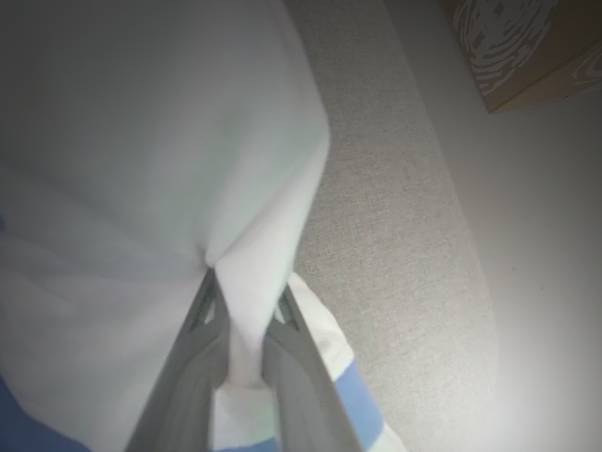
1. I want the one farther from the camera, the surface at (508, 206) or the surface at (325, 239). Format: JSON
{"estimate": "surface at (508, 206)"}
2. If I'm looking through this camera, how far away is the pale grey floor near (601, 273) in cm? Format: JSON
{"estimate_cm": 71.3}
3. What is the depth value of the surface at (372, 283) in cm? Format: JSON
{"estimate_cm": 18.4}
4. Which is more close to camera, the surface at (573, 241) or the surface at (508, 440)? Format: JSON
{"estimate": "surface at (508, 440)"}
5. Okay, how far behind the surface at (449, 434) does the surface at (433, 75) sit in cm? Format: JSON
{"estimate_cm": 50.2}
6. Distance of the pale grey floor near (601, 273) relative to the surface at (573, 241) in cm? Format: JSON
{"estimate_cm": 7.4}
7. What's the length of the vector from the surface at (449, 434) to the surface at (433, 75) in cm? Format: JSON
{"estimate_cm": 63.8}
